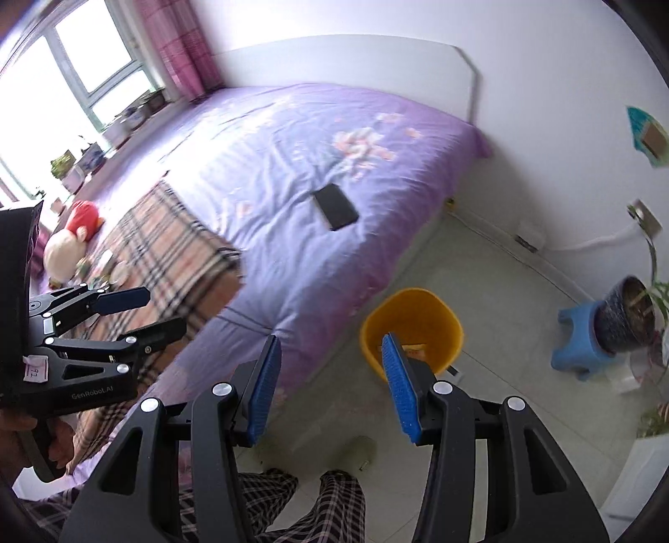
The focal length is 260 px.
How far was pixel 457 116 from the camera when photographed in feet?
2.31

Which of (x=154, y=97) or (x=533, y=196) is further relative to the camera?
(x=154, y=97)

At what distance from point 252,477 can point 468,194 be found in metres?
1.27

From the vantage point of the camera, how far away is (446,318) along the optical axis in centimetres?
57.4

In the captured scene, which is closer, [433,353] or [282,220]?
[282,220]

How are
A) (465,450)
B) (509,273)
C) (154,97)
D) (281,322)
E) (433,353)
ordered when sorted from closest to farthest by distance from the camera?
1. (465,450)
2. (281,322)
3. (433,353)
4. (509,273)
5. (154,97)

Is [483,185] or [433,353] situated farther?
[483,185]

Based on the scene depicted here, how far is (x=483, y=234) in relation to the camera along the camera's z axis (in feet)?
3.38

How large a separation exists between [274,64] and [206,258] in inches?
55.19

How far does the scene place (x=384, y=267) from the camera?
600mm

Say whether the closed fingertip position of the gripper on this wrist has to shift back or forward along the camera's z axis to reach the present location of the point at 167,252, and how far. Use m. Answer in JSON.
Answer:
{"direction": "forward", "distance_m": 0.168}

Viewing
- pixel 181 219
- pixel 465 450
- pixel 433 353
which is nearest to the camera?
pixel 465 450

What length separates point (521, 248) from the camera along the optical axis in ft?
2.96

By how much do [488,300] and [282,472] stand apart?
1.00m

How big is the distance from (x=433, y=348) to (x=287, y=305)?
45.0 centimetres

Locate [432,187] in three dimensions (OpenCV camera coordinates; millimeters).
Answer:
(263, -233, 624)

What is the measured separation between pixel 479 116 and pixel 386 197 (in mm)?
508

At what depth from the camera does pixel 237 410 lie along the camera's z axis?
0.07m

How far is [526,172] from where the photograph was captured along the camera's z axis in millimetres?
657

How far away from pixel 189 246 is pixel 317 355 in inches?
14.63

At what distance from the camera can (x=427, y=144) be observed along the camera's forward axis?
64.8 centimetres

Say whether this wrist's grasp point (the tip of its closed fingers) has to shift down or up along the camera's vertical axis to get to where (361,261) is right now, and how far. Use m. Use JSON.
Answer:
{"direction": "up", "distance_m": 0.066}

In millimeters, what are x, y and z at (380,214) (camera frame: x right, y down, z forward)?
(107, -138, 568)

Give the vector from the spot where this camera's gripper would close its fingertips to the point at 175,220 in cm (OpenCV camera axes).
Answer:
(-24.0, -11.9, 20.0)

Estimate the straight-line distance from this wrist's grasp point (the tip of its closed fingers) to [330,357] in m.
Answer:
0.82

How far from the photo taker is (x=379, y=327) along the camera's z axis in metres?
0.68

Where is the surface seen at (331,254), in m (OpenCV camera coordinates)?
(-0.005, -0.043, 0.538)
